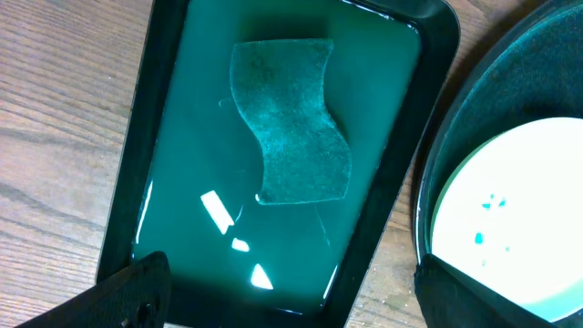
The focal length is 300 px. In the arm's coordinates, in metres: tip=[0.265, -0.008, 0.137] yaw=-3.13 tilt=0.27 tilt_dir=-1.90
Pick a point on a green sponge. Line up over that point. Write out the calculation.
Green sponge: at (278, 66)
Spot straight below the gripper: (277, 176)
Gap right in the image ≈ 0.001 m
Gap up in the image ≈ 0.077 m
Image right, in the arm's axes = (cos(yaw), sin(yaw)) = (cos(-3.13), sin(-3.13)) = (-1.000, -0.012)
Image up, in the arm's axes = (-sin(yaw), cos(yaw)) = (0.012, -1.000)
Move = gap right · image right + gap up · image up = 0.001 · (-1.000, -0.012) + 0.077 · (0.012, -1.000) = (0.000, -0.077) m
Goal = tip + move = (0.265, -0.008) + (0.000, -0.077) = (0.265, -0.085) m
Length of the move = √(0.000² + (-0.077)²) = 0.077 m
Lined up before the move (within 0.02 m)? 0.077 ≥ 0.02, so no
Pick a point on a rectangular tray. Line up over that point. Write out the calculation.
Rectangular tray: at (197, 310)
Spot straight below the gripper: (277, 176)
Gap right in the image ≈ -0.067 m
Gap up in the image ≈ -0.116 m
Image right, in the arm's axes = (cos(yaw), sin(yaw)) = (cos(-3.13), sin(-3.13)) = (-1.000, -0.012)
Image up, in the arm's axes = (-sin(yaw), cos(yaw)) = (0.012, -1.000)
Move = gap right · image right + gap up · image up = -0.067 · (-1.000, -0.012) + (-0.116) · (0.012, -1.000) = (0.066, 0.117) m
Goal = tip + move = (0.265, -0.008) + (0.066, 0.117) = (0.331, 0.109) m
Length of the move = √(0.066² + 0.117²) = 0.134 m
Lined up before the move (within 0.02 m)? 0.134 ≥ 0.02, so no
